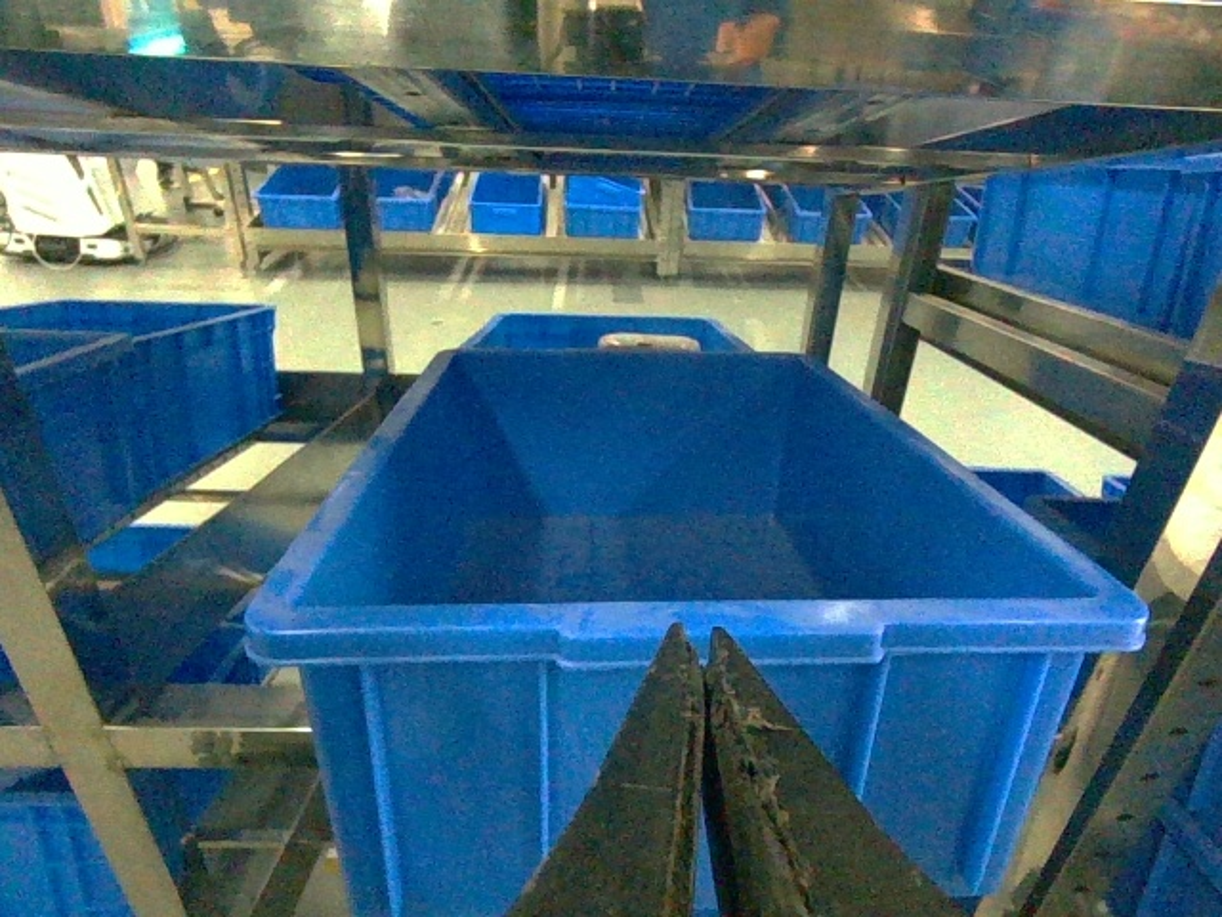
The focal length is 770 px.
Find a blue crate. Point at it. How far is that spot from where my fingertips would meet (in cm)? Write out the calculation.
Where the fingertips would meet: at (693, 646), depth ≈ 10.1 cm
Blue crate: at (548, 507), depth ≈ 76.8 cm
Ahead = object depth - fingertip depth = 76.8 - 10.1 = 66.7 cm
Right of the fingertips ≈ -8.6 cm
Down from the fingertips ≈ 1.1 cm
Total distance = √(ahead² + right² + down²) = √(66.7² + (-8.6)² + 1.1²) = 67.3 cm
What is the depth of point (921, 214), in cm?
101.4
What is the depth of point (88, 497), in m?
0.685
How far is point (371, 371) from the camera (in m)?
1.138
